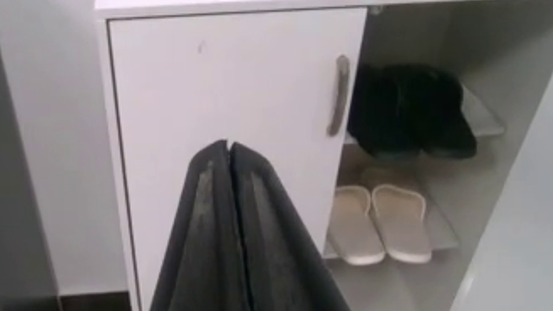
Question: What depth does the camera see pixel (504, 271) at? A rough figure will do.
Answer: 93 cm.

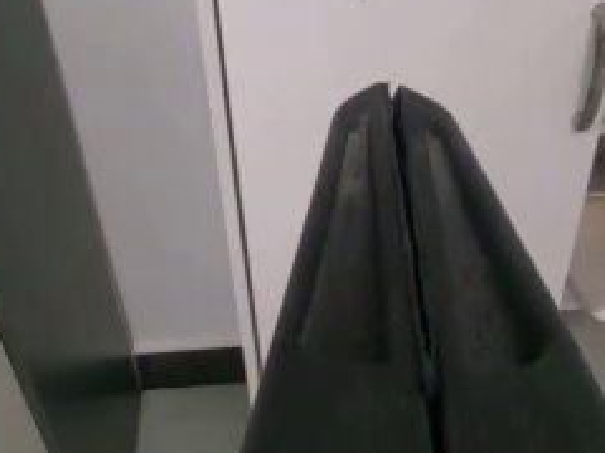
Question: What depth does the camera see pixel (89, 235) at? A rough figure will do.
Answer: 105 cm.

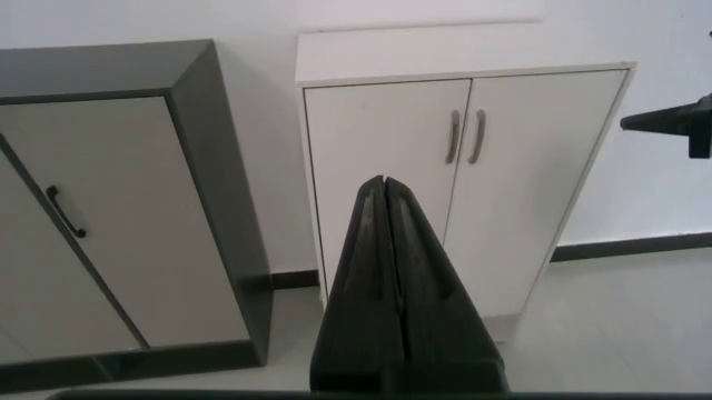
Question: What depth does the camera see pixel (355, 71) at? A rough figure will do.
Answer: 62 cm.

